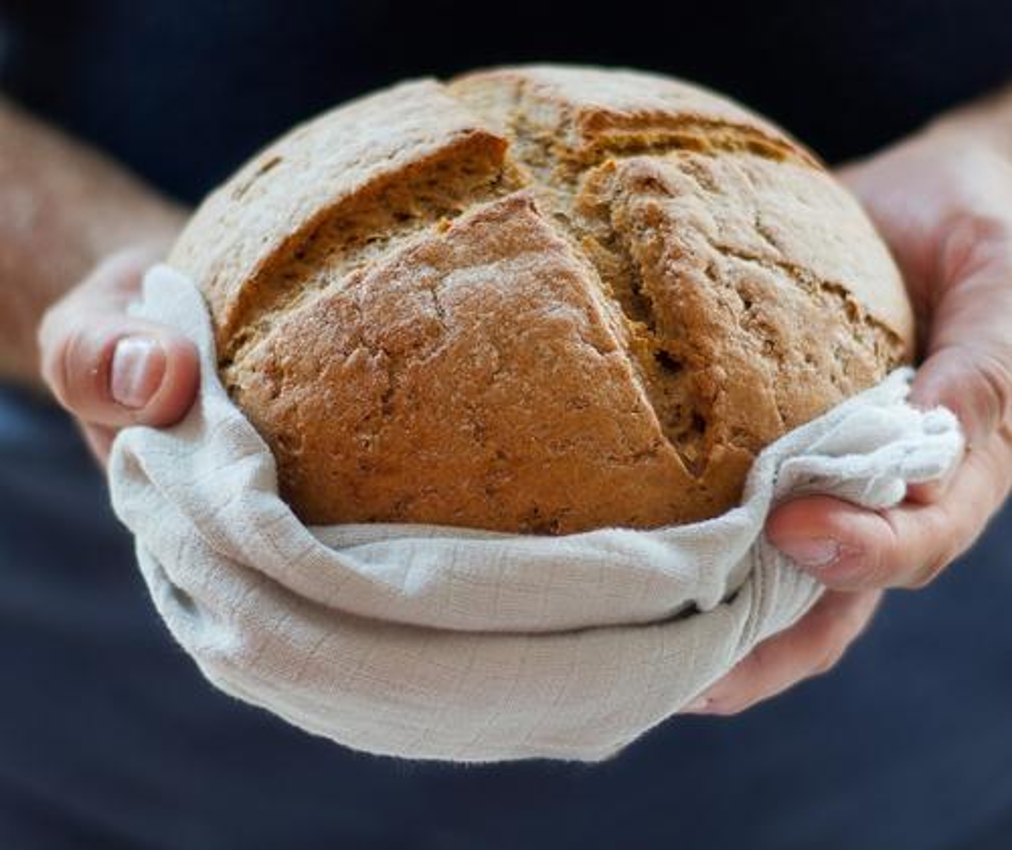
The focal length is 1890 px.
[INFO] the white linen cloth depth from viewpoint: 0.518 m
